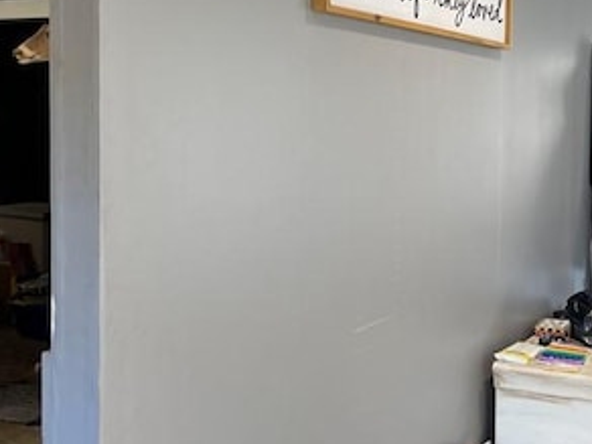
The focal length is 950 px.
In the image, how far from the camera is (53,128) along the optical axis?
1447 millimetres

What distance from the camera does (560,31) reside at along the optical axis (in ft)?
10.1

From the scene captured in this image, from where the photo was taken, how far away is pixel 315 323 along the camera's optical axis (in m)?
1.93

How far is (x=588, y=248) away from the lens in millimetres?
3466

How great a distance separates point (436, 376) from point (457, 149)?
0.57m

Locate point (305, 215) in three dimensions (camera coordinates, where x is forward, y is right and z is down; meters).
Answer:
(1.86, 0.02, -0.01)

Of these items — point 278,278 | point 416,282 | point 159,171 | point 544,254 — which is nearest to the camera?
point 159,171

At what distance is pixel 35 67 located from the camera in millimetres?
7126

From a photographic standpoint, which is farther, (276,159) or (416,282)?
(416,282)

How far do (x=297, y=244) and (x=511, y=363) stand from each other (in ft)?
3.31

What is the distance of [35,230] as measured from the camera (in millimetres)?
6957

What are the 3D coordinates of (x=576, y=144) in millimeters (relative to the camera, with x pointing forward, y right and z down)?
(3281, 995, -270)

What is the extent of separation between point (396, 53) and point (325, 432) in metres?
0.83

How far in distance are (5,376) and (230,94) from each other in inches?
178

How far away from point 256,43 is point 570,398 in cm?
137

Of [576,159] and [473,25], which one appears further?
[576,159]

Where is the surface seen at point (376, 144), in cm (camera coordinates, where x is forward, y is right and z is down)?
(207, 18, -17)

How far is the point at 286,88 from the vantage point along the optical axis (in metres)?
1.78

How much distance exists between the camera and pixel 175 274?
61.9 inches

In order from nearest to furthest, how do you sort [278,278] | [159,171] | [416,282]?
1. [159,171]
2. [278,278]
3. [416,282]

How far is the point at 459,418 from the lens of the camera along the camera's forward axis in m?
2.54

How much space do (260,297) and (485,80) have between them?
1.10 meters
